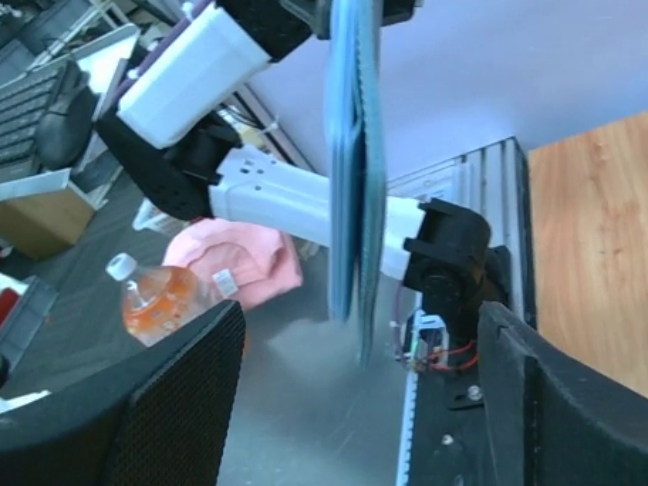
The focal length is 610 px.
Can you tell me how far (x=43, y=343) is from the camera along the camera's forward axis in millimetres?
3323

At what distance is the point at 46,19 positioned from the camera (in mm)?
4168

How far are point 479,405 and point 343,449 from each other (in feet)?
0.50

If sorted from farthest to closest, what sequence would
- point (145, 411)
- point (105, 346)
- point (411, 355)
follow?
point (105, 346) > point (411, 355) > point (145, 411)

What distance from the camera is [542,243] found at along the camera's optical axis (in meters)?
0.66

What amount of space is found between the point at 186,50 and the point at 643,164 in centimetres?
49.9

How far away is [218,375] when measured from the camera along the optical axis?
131mm

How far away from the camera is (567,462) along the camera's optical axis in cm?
7.8

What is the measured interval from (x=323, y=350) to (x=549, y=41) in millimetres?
464

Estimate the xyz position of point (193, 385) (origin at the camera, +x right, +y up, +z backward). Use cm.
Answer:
(-2.3, -2.6, -11.5)

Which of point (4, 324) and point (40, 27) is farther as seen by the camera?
point (40, 27)

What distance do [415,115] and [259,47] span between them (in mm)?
441

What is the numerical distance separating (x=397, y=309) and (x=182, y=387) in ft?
2.04

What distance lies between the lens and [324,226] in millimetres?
559

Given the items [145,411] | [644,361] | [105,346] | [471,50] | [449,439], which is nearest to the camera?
[145,411]

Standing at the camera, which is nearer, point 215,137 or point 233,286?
point 215,137

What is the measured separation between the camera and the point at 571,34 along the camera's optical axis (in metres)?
0.70

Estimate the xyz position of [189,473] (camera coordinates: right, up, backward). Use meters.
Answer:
(-0.024, -0.042, -0.114)

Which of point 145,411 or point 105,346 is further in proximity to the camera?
point 105,346

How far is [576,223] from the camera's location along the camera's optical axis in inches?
25.54

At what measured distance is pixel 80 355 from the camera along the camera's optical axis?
9.847ft

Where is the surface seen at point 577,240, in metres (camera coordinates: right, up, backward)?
(0.273, 0.002, -0.632)

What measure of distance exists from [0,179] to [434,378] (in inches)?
20.92
